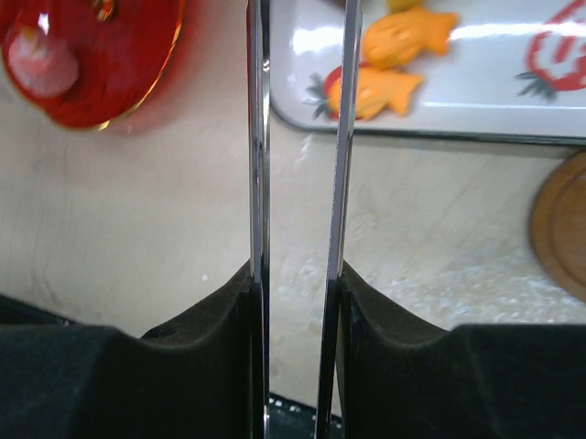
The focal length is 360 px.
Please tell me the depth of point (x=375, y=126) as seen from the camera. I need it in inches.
It's about 10.0 in away.
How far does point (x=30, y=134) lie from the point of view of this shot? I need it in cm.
The camera is 40.7 cm from point (x=30, y=134).
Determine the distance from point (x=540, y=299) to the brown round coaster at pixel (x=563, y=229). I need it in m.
I'd say 0.053 m.
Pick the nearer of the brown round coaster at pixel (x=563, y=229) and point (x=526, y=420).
I'd say point (x=526, y=420).
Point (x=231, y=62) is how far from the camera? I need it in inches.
Approximately 11.9 in.
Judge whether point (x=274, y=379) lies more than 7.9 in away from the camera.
yes
